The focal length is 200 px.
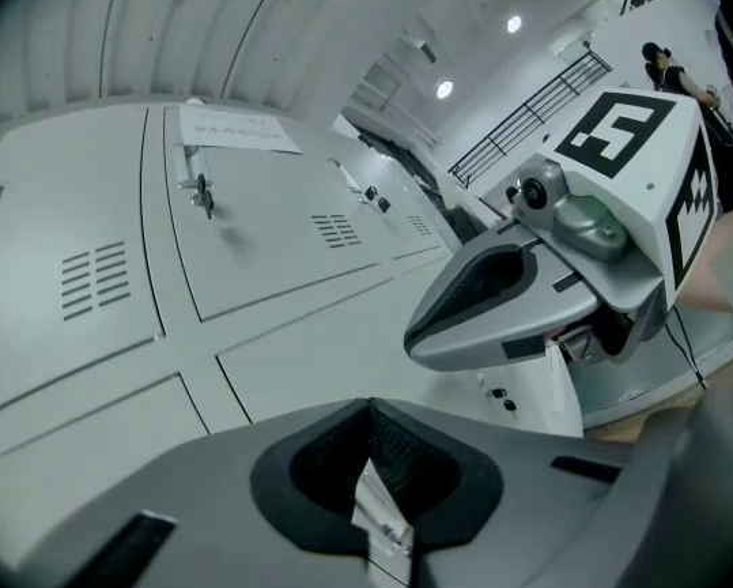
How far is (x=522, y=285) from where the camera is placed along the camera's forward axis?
88 millimetres

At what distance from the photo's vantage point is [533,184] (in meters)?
0.083

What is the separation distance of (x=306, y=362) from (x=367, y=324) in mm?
95

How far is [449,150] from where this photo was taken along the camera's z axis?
517.4cm

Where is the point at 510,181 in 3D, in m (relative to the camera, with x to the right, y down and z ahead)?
(4.034, -3.171, 4.711)

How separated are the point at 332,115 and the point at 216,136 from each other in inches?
53.86

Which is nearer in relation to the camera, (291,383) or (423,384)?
(291,383)

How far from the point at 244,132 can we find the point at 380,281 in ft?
1.200

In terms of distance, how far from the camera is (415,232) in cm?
48.8

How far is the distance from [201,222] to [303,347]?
17.3 cm

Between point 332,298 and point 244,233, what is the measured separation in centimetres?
12.7

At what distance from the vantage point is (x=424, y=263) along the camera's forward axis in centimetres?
43.7

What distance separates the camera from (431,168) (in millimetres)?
4937

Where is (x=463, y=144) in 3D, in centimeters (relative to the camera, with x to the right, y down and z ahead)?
(276.9, -430.7, 490.4)

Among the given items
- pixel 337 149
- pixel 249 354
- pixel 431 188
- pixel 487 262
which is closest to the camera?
pixel 487 262

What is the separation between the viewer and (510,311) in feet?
0.285

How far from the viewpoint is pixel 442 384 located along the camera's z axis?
0.289 metres

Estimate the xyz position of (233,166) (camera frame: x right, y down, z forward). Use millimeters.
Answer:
(-190, -183, 240)

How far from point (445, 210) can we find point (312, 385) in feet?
4.677

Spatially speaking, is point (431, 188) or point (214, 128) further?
point (431, 188)

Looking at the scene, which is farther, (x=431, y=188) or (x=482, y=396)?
(x=431, y=188)

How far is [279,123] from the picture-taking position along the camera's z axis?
14.55 inches

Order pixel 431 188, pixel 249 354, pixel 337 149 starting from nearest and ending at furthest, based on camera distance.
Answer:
pixel 249 354 < pixel 337 149 < pixel 431 188
